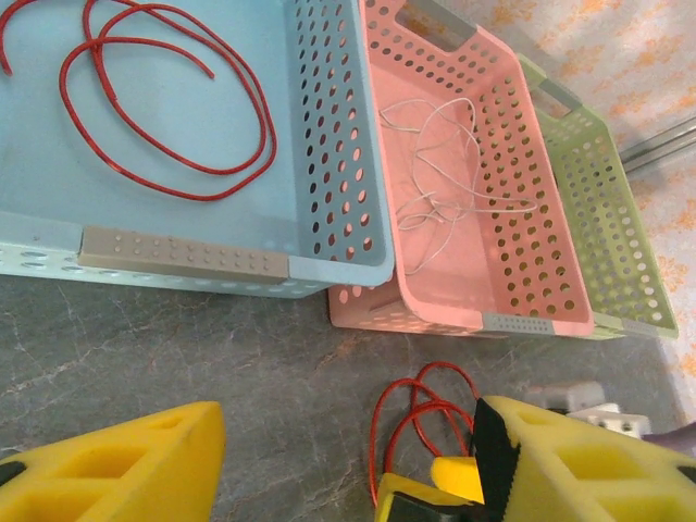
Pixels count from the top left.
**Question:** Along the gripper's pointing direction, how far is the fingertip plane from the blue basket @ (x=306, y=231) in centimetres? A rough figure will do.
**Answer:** 20 cm

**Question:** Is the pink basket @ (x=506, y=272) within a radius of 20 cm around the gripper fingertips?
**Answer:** No

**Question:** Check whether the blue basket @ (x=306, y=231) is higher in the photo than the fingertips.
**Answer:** Yes

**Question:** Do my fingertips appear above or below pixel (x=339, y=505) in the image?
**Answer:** Above

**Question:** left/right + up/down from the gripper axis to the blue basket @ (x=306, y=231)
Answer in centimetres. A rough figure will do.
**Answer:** 3 cm to the left, then 4 cm down

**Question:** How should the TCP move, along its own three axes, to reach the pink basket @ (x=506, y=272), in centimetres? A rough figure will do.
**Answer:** 15 cm to the right, then 11 cm down, then 29 cm forward

